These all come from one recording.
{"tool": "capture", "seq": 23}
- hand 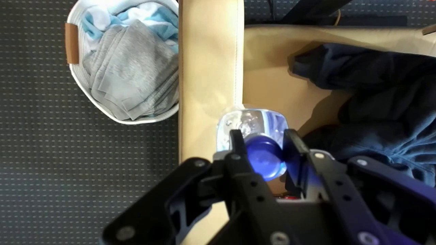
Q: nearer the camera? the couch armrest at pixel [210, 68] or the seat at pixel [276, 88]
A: The couch armrest
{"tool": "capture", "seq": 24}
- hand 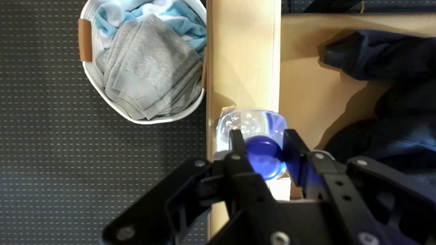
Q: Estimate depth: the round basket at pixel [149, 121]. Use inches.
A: 28.6 in
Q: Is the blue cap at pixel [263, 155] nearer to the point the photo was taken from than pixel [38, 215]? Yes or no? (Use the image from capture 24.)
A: Yes
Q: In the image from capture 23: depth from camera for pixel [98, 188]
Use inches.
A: 44.7 in
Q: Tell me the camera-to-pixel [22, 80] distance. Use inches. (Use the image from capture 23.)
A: 41.6 in
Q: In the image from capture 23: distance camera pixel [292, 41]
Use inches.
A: 24.3 in
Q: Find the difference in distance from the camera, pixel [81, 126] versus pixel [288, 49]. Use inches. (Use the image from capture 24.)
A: 18.8 in
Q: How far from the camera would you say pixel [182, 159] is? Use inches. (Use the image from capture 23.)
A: 16.5 in
